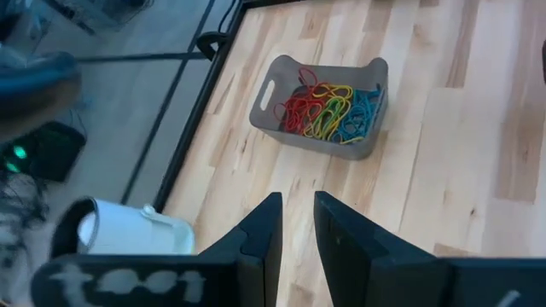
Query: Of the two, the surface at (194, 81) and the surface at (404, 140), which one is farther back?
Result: surface at (194, 81)
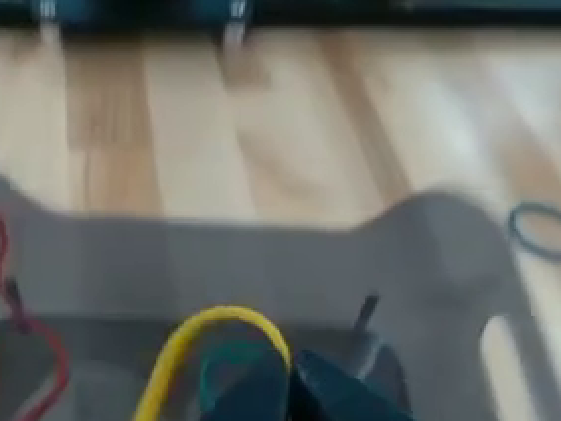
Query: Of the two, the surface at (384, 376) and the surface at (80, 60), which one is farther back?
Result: surface at (80, 60)
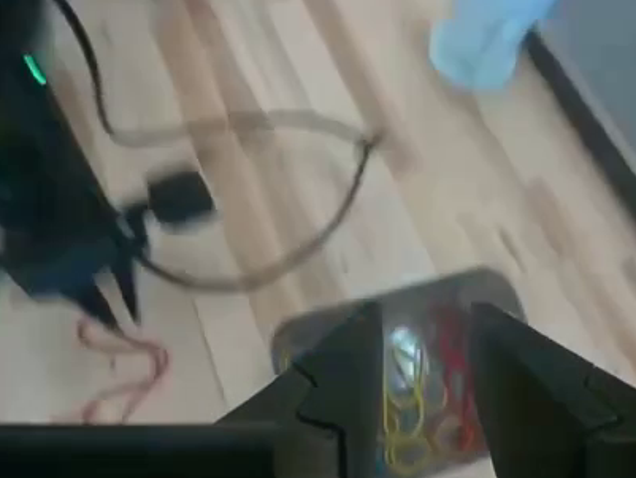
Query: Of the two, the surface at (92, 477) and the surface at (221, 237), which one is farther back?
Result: surface at (221, 237)
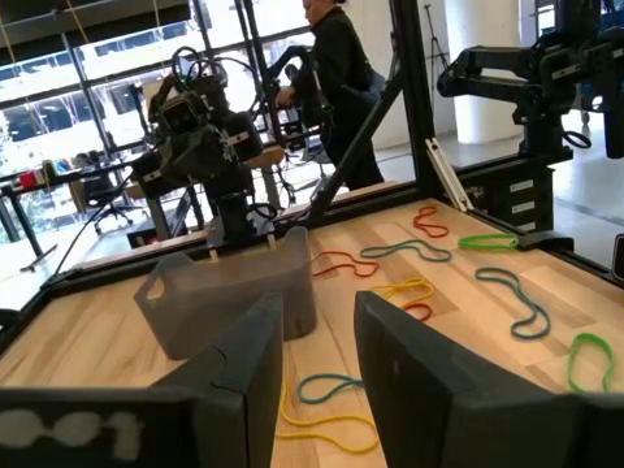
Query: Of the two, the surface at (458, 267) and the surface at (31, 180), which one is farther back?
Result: surface at (31, 180)
